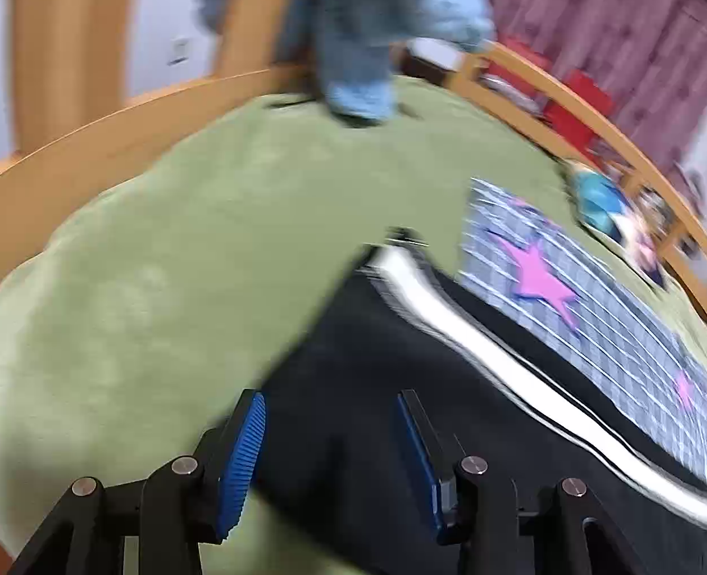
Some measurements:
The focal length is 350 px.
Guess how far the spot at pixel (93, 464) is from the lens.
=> about 10.9 centimetres
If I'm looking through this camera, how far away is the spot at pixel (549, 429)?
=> about 22.8 centimetres
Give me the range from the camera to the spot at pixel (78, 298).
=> about 15.3 centimetres
